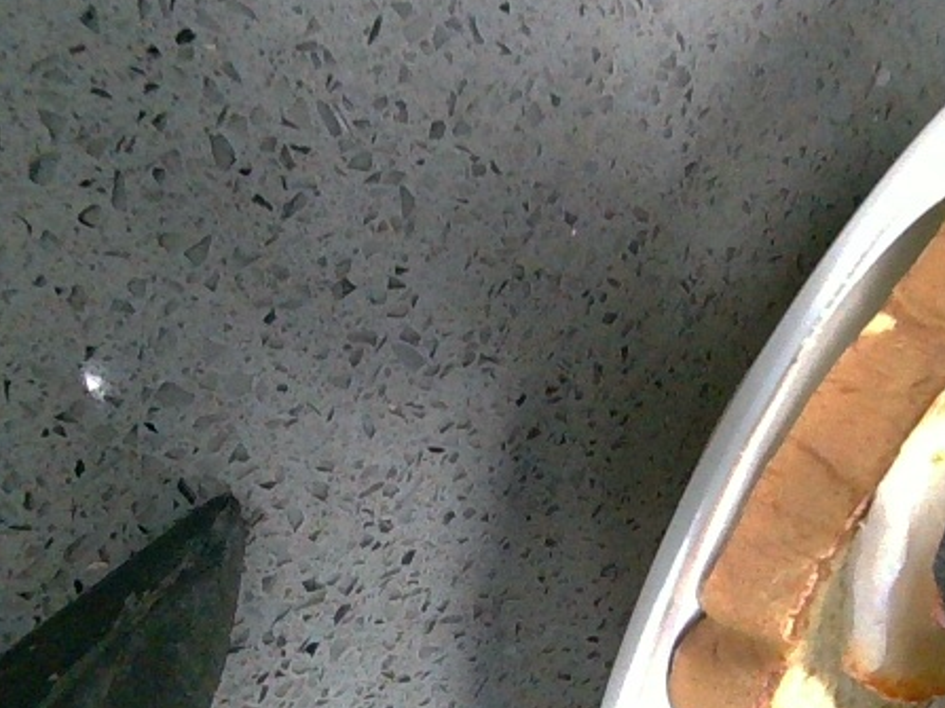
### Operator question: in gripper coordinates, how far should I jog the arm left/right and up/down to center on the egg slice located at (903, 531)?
Right: 2.1 inches; down: 0.9 inches.

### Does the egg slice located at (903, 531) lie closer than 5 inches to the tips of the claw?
Yep.

